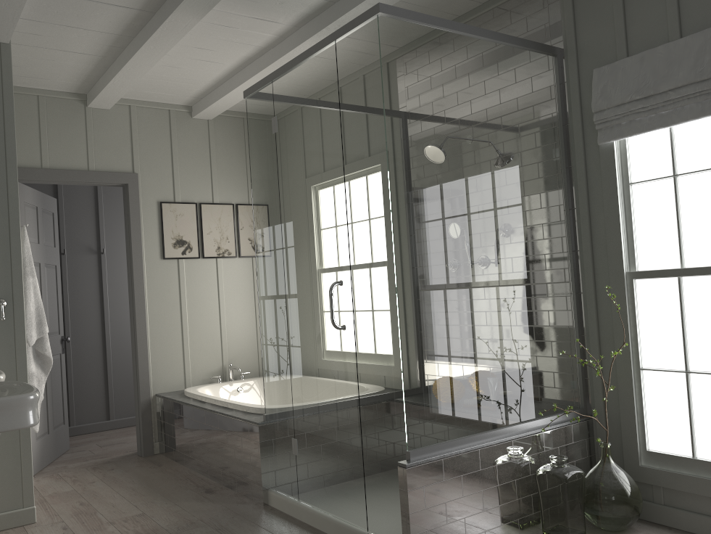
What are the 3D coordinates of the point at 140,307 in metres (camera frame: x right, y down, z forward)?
(-1.66, 0.32, 4.85)

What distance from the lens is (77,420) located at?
5741 millimetres

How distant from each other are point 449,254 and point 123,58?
8.33 feet

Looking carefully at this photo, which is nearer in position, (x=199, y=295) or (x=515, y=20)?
(x=515, y=20)

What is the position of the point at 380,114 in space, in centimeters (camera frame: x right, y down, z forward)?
(11, -64, 272)

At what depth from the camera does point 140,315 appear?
4.85 meters

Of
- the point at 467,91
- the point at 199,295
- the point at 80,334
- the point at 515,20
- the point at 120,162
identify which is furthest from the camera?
the point at 80,334

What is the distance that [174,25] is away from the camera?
348 cm

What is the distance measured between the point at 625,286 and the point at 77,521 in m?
3.11

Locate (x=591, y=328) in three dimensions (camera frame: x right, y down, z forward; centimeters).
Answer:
(118, 31, 331)

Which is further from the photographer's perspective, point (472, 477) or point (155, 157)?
point (155, 157)

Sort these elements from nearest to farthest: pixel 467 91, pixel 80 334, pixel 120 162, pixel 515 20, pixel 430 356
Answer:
pixel 430 356 < pixel 467 91 < pixel 515 20 < pixel 120 162 < pixel 80 334

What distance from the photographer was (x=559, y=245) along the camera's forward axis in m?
3.34

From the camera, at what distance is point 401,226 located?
2.71 metres

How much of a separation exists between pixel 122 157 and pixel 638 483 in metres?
4.06

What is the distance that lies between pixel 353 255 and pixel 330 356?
1.70 feet

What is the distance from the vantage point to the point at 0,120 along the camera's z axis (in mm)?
3455

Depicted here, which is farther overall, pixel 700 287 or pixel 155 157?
pixel 155 157

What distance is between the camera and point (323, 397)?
10.2 ft

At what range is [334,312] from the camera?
9.93 feet

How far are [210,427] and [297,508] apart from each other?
1.03 meters

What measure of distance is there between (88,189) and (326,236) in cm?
381

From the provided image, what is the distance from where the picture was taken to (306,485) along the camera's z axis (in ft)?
10.7
